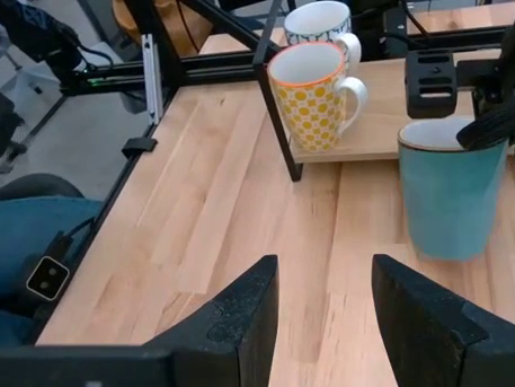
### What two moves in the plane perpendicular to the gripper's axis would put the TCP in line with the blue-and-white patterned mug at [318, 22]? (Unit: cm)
1.7 cm to the right and 10.7 cm up

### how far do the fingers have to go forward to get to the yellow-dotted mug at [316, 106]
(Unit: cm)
30.8 cm

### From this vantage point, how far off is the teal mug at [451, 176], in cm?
28.5 cm

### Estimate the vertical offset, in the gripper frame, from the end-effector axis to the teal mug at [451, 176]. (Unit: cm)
2.4 cm down

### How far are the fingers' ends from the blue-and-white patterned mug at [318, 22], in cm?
41.4 cm

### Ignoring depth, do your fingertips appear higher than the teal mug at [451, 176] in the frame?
No

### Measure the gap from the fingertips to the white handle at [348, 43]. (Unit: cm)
38.7 cm

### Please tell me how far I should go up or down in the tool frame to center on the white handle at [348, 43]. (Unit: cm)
8.2 cm up

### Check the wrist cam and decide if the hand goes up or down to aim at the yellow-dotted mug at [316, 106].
Up

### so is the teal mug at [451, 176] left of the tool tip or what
No

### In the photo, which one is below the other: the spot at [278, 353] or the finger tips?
The spot at [278, 353]

